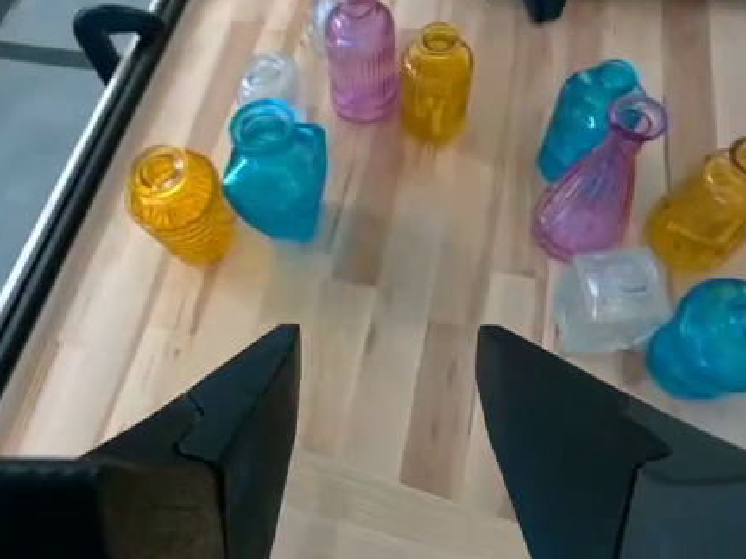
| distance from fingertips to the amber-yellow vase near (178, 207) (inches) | 13.1 |
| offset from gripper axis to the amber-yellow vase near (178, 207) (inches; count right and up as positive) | [-5.3, -2.1] |
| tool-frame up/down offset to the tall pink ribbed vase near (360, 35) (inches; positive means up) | 2.6 |
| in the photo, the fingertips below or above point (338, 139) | below |
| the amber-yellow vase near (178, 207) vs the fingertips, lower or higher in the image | higher |
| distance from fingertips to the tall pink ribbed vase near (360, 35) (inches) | 15.7 |
